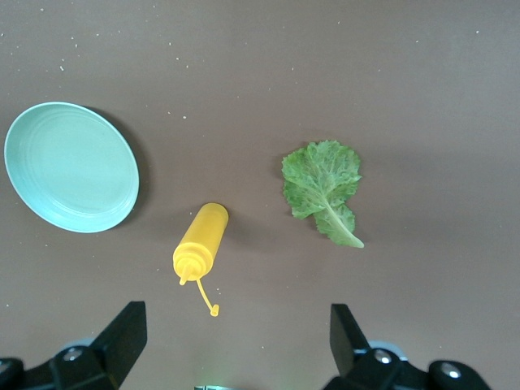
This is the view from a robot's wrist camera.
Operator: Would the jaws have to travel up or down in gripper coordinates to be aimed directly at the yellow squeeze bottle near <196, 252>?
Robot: down
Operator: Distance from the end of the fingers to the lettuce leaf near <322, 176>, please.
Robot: 12.3 inches
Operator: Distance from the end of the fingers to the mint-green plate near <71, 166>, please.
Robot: 17.1 inches
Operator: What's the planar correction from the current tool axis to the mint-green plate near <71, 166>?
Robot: left 11.0 inches, up 2.7 inches
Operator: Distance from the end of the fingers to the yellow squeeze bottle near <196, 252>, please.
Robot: 8.1 inches
